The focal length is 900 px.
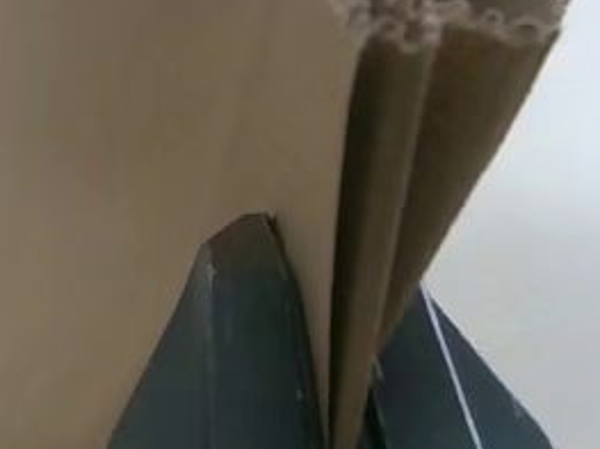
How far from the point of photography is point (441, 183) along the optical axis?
2.56 inches

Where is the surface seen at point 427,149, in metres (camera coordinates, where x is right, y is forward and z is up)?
(0.009, 0.064, 0.005)

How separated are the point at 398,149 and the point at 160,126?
0.164 ft

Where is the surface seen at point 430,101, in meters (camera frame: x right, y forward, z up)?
(0.009, 0.062, 0.008)

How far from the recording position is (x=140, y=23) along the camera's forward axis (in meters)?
0.11

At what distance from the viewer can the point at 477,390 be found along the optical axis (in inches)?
2.71

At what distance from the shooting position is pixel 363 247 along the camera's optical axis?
0.07 metres

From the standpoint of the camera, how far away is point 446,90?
62 mm

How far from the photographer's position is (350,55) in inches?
2.43

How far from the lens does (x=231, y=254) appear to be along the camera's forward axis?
0.08 m

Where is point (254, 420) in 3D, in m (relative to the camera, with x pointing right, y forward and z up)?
(-0.003, 0.062, -0.013)

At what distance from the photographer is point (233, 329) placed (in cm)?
6.9

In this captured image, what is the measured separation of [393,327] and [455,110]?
0.02 metres

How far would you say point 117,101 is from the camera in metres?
0.12
